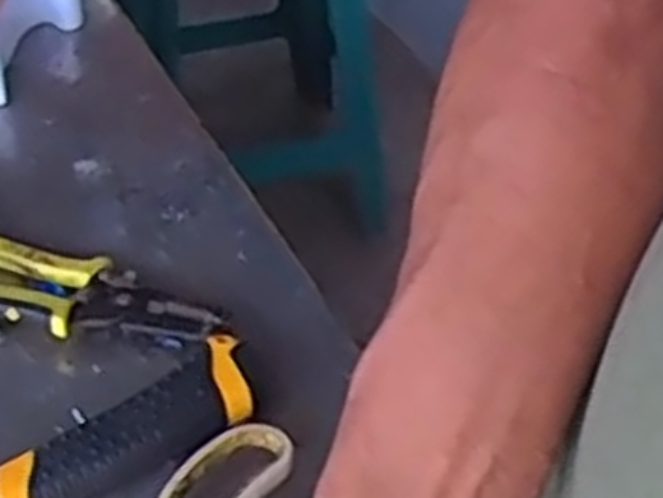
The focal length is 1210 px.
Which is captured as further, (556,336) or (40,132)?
(40,132)

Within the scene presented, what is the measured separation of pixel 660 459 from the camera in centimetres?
28.1

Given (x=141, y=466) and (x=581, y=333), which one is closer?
(x=581, y=333)

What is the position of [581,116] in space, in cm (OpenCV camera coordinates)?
(7.5, -4.0, 37.9)

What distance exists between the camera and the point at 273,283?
612 mm

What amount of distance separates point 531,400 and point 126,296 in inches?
10.93

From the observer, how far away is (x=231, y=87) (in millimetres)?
1914

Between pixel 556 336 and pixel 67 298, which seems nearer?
pixel 556 336

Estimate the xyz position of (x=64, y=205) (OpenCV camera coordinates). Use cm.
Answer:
(-14.8, -2.4, 65.8)

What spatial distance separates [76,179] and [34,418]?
0.574 feet

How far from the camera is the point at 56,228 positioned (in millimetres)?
635

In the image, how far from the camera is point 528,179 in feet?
1.23

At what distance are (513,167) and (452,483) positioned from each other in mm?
97

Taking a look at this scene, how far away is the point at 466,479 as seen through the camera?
349 millimetres

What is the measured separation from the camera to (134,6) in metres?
1.52

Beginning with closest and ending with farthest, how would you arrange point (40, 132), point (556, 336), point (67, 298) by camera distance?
point (556, 336), point (67, 298), point (40, 132)

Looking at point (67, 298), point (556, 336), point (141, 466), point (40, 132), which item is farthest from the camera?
point (40, 132)

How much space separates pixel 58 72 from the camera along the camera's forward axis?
0.77 meters

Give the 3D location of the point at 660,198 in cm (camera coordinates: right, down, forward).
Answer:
(10.0, -1.6, 38.8)

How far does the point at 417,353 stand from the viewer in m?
0.36

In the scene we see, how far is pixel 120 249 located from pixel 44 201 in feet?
0.21

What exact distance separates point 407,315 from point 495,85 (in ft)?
0.26

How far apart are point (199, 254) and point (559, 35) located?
290 millimetres
